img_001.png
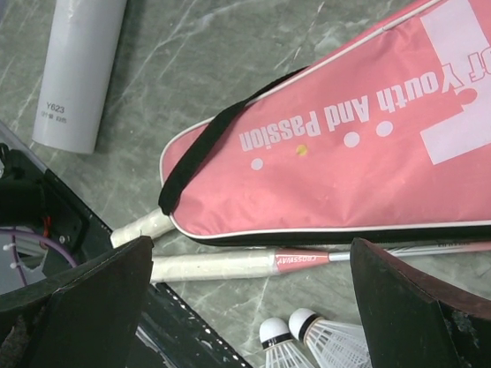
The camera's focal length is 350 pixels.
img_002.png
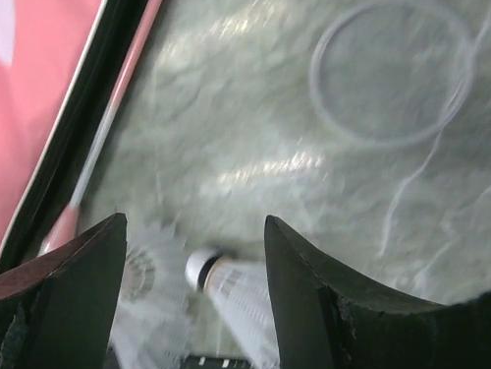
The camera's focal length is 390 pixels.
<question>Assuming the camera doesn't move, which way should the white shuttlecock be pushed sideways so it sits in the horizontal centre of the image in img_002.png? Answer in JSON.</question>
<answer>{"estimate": "right"}</answer>
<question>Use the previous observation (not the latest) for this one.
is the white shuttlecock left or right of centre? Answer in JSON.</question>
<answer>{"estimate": "right"}</answer>
